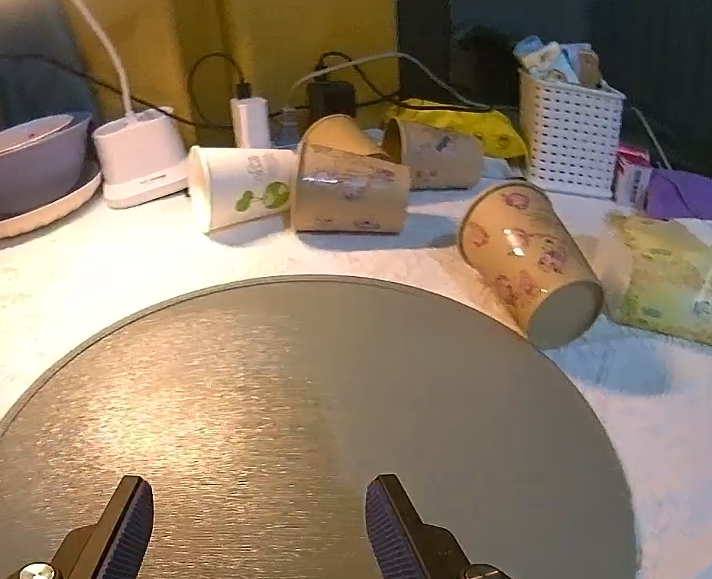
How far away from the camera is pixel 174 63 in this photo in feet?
1.414

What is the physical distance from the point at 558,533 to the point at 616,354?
134mm

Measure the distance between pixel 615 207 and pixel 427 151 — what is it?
21.8cm

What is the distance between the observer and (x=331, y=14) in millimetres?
432

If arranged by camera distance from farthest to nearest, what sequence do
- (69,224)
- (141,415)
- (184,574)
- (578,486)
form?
(69,224) > (141,415) > (578,486) > (184,574)

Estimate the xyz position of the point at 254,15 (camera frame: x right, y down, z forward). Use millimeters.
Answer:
(-88, -286, 420)

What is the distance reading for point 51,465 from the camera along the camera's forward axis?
0.177m

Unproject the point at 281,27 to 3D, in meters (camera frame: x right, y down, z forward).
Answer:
(-0.062, -0.275, 0.432)

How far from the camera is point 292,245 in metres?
0.358

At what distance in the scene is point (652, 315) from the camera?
264mm

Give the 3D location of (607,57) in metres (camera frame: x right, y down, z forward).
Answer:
(0.385, -0.348, 0.563)

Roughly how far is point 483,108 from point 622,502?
0.422m

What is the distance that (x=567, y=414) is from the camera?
8.44 inches

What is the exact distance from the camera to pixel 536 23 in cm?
52.1

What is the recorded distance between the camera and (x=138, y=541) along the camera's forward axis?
0.088 m

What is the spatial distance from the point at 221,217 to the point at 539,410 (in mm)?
267

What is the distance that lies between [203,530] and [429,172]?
0.349 meters

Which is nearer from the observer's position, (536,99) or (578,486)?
(578,486)

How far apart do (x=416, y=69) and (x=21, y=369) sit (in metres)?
0.485

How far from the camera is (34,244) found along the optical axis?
14.48 inches

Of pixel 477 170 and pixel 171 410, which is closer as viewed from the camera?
pixel 171 410

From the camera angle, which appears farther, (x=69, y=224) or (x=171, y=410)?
(x=69, y=224)

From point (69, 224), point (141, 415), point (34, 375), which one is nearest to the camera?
point (141, 415)
